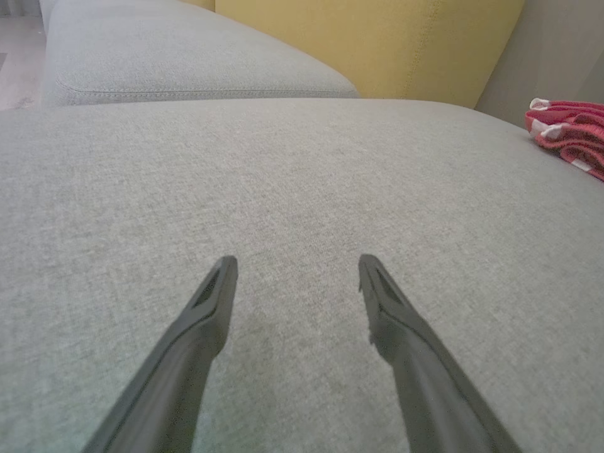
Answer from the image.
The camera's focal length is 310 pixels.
Q1. Compared with the spot at (586, 387), is the spot at (219, 179) farther from the camera? Write 1 for yes and 0 for no.
A1. 1

Q2. ok so the spot at (297, 309) and the spot at (419, 73), which one is further away from the camera in this shot
A2. the spot at (419, 73)

Q3. Say the depth of the spot at (311, 367). Use millimetres.
A3. 100 millimeters

Q4. Answer this for the image: the spot at (540, 207) closer to the camera than the spot at (599, 423)? Write 1 for yes and 0 for no.
A4. 0

